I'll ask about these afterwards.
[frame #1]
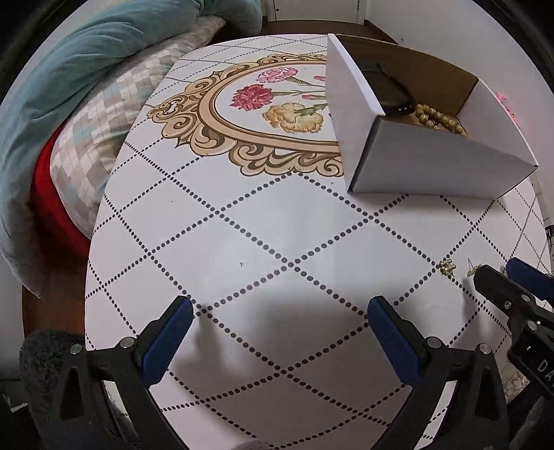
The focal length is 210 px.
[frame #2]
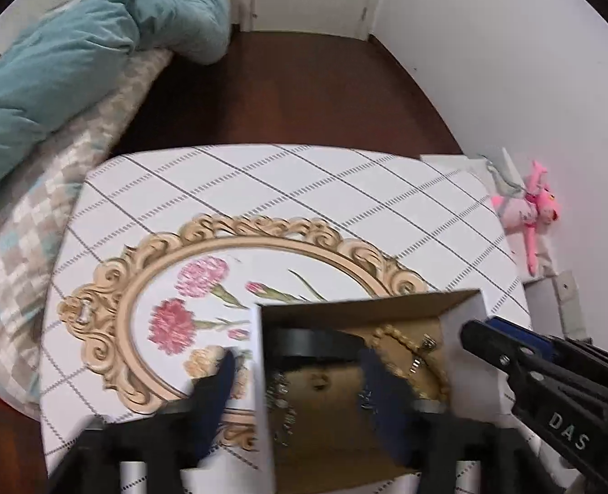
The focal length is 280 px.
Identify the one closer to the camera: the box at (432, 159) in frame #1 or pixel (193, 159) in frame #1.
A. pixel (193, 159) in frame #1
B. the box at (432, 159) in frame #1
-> B
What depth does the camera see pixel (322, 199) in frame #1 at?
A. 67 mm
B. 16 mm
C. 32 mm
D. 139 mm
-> D
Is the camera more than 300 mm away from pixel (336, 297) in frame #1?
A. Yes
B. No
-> B
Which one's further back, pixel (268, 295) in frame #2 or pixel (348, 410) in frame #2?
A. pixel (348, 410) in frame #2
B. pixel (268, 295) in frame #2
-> B
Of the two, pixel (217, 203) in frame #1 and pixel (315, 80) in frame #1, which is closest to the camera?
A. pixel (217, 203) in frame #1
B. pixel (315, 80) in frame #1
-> A
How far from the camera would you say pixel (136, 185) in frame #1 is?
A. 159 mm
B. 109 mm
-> A
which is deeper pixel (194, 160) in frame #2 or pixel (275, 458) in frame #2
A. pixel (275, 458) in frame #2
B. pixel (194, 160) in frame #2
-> B
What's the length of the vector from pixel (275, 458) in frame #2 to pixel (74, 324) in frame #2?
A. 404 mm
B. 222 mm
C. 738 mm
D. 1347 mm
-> B
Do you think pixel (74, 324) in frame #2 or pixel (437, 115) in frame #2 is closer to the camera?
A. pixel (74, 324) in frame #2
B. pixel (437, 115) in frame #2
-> A
